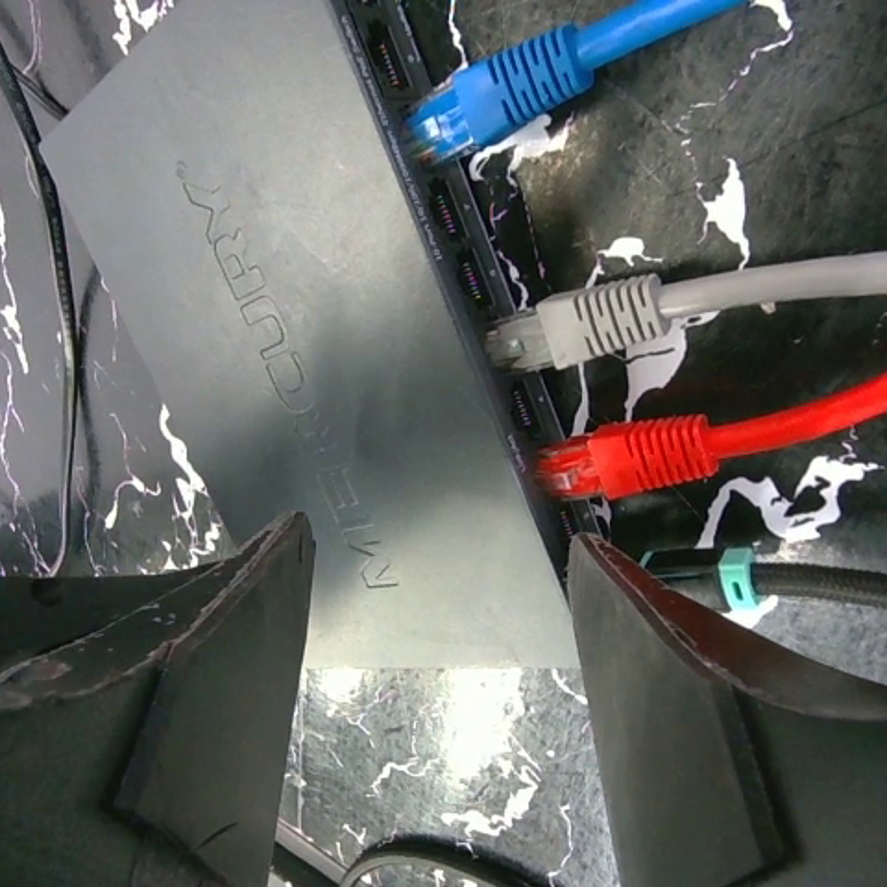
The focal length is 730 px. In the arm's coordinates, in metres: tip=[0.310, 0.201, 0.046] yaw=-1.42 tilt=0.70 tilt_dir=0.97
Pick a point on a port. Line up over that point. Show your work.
Port: at (440, 204)
Where the gripper would land: (460, 523)
Gap right in the picture ≈ -0.008 m
Gap up in the picture ≈ 0.065 m
Picture right, in the arm's axes = (cos(yaw), sin(yaw)) = (cos(-1.42), sin(-1.42)) = (0.150, -0.989)
Picture up, in the arm's axes = (-sin(yaw), cos(yaw)) = (0.989, 0.150)
Move = gap right × picture right + gap up × picture up = -0.008 × (0.150, -0.989) + 0.065 × (0.989, 0.150) = (0.063, 0.018) m
New position = tip + move = (0.310, 0.201) + (0.063, 0.018) = (0.373, 0.219) m
Distance to move = √(0.063² + 0.018²) = 0.066 m
Lined up before moving (within 0.02 m)? 0.066 ≥ 0.02, so no
